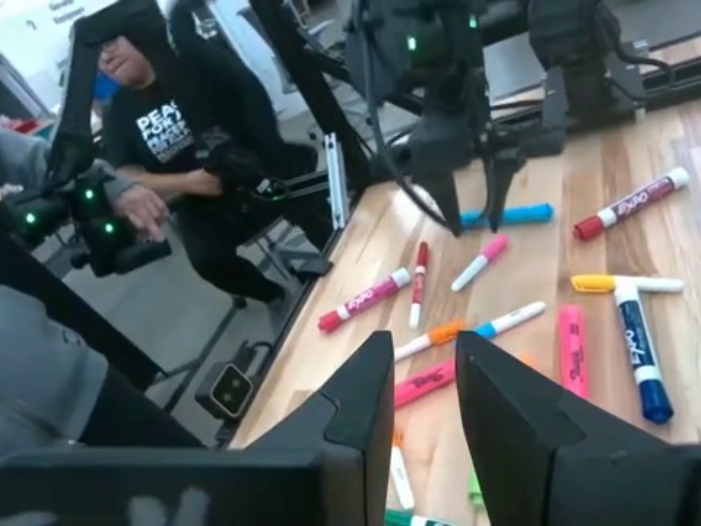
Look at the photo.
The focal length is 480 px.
fingertips to the pink marker @ <395, 282>	0.434 m
